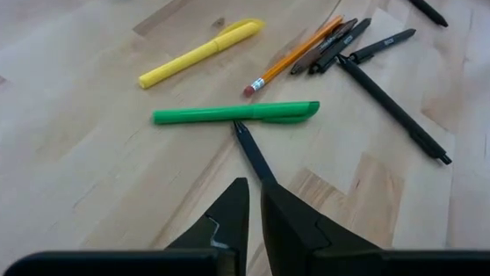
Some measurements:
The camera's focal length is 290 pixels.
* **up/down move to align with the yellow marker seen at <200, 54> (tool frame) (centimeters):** 4 up
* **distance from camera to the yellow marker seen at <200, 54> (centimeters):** 24
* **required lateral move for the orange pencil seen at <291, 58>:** right
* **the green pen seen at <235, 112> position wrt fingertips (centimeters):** 1 left / 0 up / 11 forward
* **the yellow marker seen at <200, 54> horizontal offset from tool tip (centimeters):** 3 left
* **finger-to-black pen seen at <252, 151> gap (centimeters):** 10
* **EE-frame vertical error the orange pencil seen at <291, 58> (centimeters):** 4 up
